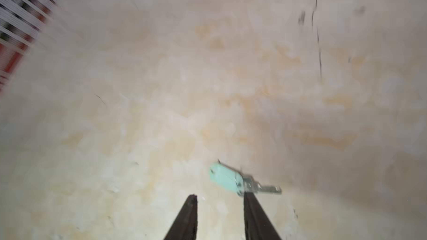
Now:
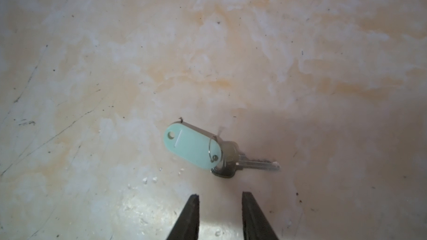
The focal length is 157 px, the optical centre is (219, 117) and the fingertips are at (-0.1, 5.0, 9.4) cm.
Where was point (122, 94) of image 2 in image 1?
[185, 146]
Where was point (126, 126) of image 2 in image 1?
[187, 165]
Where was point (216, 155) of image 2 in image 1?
[240, 183]
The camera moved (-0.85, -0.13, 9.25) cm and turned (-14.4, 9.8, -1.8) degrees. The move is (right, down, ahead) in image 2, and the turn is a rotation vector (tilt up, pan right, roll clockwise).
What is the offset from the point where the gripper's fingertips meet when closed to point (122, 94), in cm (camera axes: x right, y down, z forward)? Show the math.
Same point in image 1: (185, 146)
Lens distortion: small
Without the rotation = (185, 146) rotated by (14.4, -9.8, 1.8) degrees = (156, 105)
Disparity in x = 156 - 122 = 34 px
Pixels from centre = 156 - 219 = -63 px
Depth = (focal length * move right - pixels from centre * move ahead) / disparity = (157 * (-0.85) - (-63) * 9.25) / 34 = (-133.45 - (-582.75)) / 34 = 449.3 / 34 = 13.2 cm
Right of the camera = (x - centre x) * depth / focal length = (122 - 219) * 13.2 / 157 = -8.2 cm
Down from the camera = (y - centre y) * depth / focal length = (94 - 117) * 13.2 / 157 = -1.9 cm
From the fingertips = (right, down, depth) - fingertips = (-8.2, -1.9, 13.2) - (-0.1, 5.0, 9.4) = (-8.1, -6.9, 3.8) cm
If I closed now, would that point be between the fingertips? no
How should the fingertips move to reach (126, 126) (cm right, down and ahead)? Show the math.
Same point in image 1: (187, 165)
Lens distortion: small
Without the rotation = (187, 165) rotated by (14.4, -9.8, 1.8) degrees = (159, 124)
Disparity in x = 159 - 126 = 33 px
Pixels from centre = 159 - 219 = -60 px
Depth = (focal length * move right - pixels from centre * move ahead) / disparity = (157 * (-0.85) - (-60) * 9.25) / 33 = (-133.45 - (-555)) / 33 = 421.55 / 33 = 12.8 cm
Right of the camera = (x - centre x) * depth / focal length = (126 - 219) * 12.8 / 157 = -7.6 cm
Down from the camera = (y - centre y) * depth / focal length = (126 - 117) * 12.8 / 157 = 0.7 cm
From the fingertips = (right, down, depth) - fingertips = (-7.6, 0.7, 12.8) - (-0.1, 5.0, 9.4) = (-7.5, -4.3, 3.4) cm
If I closed now, would that point be between the fingertips? no
